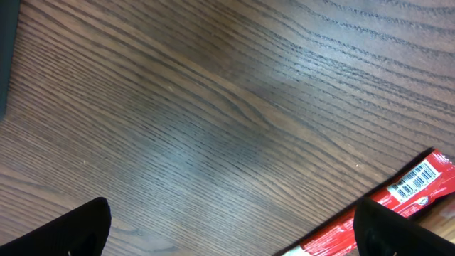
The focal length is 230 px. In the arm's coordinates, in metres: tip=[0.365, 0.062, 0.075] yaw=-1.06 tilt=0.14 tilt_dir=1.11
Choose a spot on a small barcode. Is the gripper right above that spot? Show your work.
Small barcode: pixel (414, 181)
Spot straight below the gripper: (236, 137)
Error right in the picture ≈ 0.129 m
Error up in the picture ≈ -0.027 m
Picture right, in the arm's axes = (cos(yaw), sin(yaw)) = (cos(-1.06), sin(-1.06)) = (0.489, -0.872)
Picture up, in the arm's axes = (-sin(yaw), cos(yaw)) = (0.872, 0.489)
Move = error right * picture right + error up * picture up = 0.129 * (0.489, -0.872) + (-0.027) * (0.872, 0.489) = (0.040, -0.126) m
Target = tip + move = (0.365, 0.062) + (0.040, -0.126) = (0.405, -0.064) m
Distance to move = sqrt(0.040^2 + (-0.126)^2) = 0.132 m
Lined up (within 0.02 m)? 0.132 >= 0.02, so no
